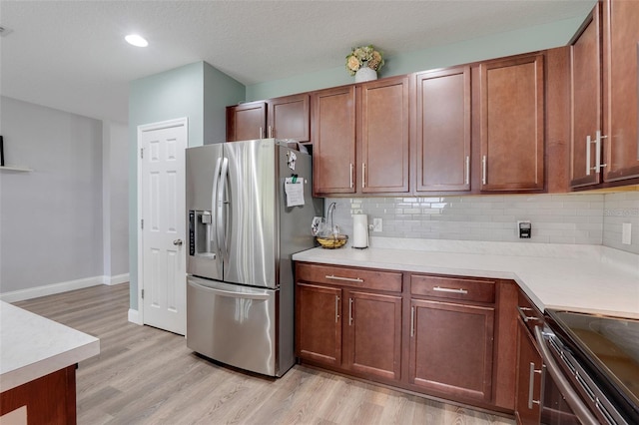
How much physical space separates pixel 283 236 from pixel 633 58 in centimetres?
202

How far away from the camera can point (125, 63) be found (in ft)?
9.14

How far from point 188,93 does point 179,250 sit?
154cm

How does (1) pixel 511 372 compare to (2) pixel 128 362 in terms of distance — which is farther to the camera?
(2) pixel 128 362

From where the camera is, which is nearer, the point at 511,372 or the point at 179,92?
the point at 511,372

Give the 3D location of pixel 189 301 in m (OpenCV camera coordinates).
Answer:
(-1.11, 0.76, 2.47)

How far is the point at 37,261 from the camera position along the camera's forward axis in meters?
4.00

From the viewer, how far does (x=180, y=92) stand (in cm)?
287

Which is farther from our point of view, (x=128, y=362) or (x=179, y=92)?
(x=179, y=92)

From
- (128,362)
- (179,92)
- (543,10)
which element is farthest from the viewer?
(179,92)

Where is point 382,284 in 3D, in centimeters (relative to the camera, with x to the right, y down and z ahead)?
(43, 50, 199)

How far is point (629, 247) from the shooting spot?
5.66 ft

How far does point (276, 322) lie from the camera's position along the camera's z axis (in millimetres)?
2117

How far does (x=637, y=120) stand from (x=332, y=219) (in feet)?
6.80

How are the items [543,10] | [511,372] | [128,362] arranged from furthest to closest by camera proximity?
[128,362] > [543,10] > [511,372]

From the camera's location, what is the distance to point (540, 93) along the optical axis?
6.24ft

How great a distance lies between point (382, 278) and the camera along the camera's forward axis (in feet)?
6.55

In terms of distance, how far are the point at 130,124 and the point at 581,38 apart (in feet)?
12.8

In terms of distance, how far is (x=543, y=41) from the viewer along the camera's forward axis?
2197 millimetres

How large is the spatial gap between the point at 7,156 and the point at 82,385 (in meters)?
3.42

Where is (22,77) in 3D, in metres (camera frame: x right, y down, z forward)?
(-3.16, -1.44, 3.11)

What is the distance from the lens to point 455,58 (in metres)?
2.44

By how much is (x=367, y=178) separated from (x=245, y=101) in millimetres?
1838
